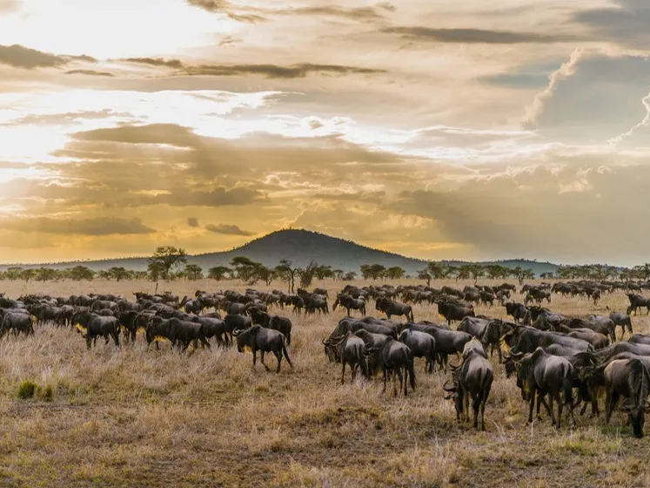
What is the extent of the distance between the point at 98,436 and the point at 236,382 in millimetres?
5989

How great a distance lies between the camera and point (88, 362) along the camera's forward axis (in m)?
21.4

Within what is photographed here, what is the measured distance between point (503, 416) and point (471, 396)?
1.17 metres

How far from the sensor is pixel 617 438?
12.6m

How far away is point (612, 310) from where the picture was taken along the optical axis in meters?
43.5

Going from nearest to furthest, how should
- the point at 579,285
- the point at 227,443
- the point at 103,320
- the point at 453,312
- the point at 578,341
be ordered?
the point at 227,443 → the point at 578,341 → the point at 103,320 → the point at 453,312 → the point at 579,285

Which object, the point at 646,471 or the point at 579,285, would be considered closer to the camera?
the point at 646,471

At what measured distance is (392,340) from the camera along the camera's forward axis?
17.7 m

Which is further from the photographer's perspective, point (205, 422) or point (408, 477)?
point (205, 422)

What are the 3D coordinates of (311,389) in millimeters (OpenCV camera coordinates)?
(-375, 4201, 18243)

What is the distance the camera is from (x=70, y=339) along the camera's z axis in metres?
27.5

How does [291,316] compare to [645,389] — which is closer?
[645,389]

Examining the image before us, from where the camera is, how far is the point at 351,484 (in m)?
10.5

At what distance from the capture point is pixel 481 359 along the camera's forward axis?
13.7 meters

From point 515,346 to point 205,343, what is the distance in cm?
1219

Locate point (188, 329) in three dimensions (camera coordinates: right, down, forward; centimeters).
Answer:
(-521, 328, 2411)

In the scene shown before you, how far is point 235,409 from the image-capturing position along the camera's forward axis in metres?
15.7

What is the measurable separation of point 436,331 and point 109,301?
70.8ft

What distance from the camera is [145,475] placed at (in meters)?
11.2

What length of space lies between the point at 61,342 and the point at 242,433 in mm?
15454

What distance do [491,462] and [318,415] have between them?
4.43 meters

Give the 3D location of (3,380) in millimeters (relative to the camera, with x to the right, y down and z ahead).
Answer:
(-9295, 3938, 18351)

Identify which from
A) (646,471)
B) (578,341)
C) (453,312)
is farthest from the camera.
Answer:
(453,312)
